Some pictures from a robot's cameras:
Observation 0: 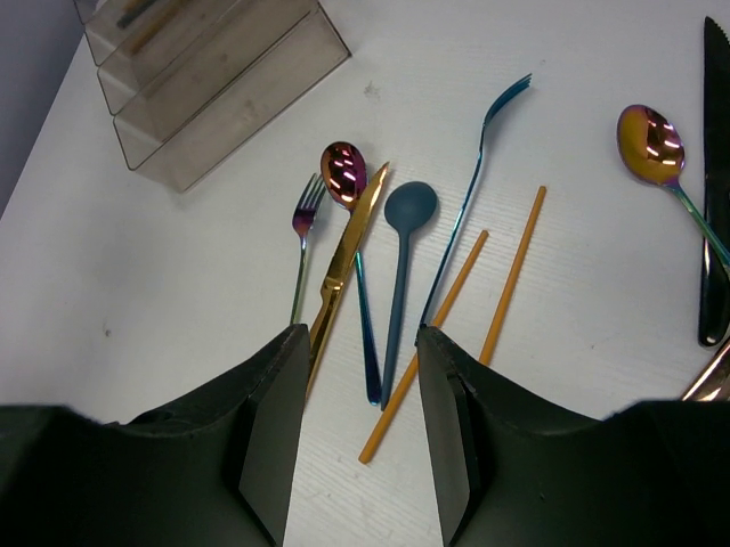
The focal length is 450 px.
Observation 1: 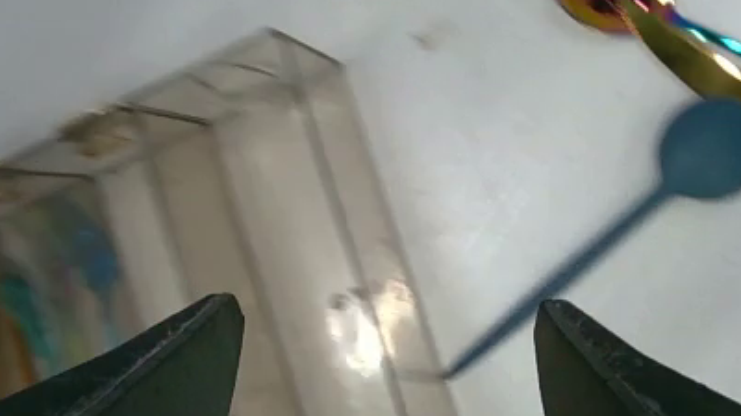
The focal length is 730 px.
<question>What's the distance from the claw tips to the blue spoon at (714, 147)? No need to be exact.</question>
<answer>My estimate: 0.21 metres.</answer>
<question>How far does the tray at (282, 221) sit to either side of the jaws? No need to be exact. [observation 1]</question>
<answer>Should be 0.06 metres to the left.</answer>
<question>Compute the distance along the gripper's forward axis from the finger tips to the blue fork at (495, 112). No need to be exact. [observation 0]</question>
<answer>0.23 metres ahead.</answer>
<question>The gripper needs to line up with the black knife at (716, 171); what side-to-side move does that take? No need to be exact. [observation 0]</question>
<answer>0.21 metres to the right or so.</answer>
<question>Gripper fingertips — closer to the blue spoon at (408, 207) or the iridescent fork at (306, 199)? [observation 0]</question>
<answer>The blue spoon is closer.</answer>
